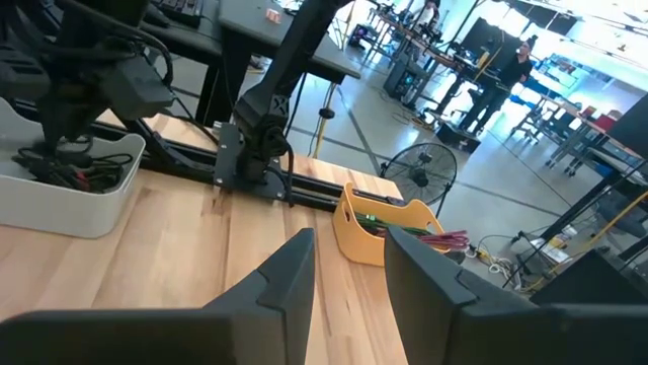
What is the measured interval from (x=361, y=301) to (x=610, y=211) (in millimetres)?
3017

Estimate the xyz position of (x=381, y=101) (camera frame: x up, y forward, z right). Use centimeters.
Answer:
(116.1, 461.8, 85.2)

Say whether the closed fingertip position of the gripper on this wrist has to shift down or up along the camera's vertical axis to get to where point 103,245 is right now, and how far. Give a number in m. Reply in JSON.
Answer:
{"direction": "down", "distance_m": 0.056}

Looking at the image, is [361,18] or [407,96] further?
[361,18]

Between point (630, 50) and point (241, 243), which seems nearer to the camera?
point (241, 243)

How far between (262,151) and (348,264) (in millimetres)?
237

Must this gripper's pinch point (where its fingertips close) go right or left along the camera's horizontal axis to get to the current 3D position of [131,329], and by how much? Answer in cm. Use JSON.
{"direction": "left", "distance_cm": 3.1}

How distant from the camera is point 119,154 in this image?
45.5 cm

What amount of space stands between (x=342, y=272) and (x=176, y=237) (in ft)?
0.846

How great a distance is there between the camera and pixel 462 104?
4.580 m

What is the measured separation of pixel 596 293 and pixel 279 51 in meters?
2.316

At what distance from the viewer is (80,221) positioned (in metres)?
0.371

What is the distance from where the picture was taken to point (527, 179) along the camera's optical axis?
14.793 feet

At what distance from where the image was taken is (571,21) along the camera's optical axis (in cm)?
449.7

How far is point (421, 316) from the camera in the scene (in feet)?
0.252

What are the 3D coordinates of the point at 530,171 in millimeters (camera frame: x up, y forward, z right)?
(185, 4841, 3118)

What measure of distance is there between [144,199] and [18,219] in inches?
5.55

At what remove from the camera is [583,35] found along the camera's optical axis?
4.415m

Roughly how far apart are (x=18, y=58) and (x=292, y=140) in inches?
93.96

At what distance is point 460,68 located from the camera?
4.066 m

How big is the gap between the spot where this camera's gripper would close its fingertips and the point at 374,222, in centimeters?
51.3

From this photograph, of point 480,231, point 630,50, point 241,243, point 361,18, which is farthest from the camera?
point 361,18

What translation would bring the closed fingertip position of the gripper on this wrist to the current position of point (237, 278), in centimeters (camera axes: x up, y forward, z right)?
(-10.8, 33.2, -12.3)

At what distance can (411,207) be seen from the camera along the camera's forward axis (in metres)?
0.682

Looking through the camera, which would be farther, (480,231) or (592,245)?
(480,231)

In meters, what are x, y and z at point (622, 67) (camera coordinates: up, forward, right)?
(1.496, 4.162, 3.866)

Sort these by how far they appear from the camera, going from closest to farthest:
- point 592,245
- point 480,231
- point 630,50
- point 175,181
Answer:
1. point 175,181
2. point 592,245
3. point 480,231
4. point 630,50
